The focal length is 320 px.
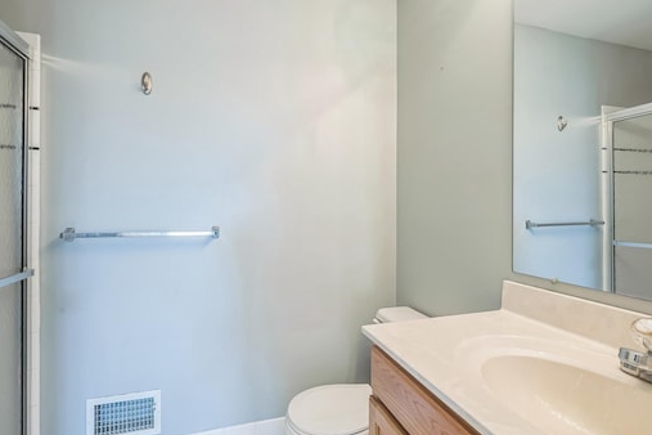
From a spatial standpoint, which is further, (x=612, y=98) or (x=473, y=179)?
(x=473, y=179)

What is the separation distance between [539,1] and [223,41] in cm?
128

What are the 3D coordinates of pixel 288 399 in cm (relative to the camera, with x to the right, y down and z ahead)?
(-20, 93, 164)

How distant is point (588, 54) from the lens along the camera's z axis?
932 millimetres

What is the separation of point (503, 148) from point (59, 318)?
1898 mm

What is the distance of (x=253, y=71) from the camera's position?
5.03 ft

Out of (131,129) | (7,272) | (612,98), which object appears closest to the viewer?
(612,98)

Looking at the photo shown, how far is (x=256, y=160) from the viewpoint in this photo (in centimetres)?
155

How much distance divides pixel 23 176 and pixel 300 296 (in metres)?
1.30

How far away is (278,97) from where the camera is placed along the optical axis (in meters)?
1.57

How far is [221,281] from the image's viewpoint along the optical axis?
5.00ft

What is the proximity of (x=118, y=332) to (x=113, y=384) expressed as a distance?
8.9 inches

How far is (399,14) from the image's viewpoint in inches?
68.2

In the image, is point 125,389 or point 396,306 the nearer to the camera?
point 125,389

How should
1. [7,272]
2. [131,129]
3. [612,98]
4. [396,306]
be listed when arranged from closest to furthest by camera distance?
[612,98]
[7,272]
[131,129]
[396,306]

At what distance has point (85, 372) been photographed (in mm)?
1352

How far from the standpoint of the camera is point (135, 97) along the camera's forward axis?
54.4 inches

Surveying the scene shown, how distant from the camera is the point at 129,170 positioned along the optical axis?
138 centimetres

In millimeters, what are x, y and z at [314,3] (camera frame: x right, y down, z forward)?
(-63, -1100, 1606)

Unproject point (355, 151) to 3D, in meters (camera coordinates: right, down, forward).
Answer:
(0.15, -0.36, 1.71)

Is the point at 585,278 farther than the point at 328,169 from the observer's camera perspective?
No

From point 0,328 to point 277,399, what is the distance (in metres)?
1.18

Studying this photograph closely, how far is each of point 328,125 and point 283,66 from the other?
367 millimetres
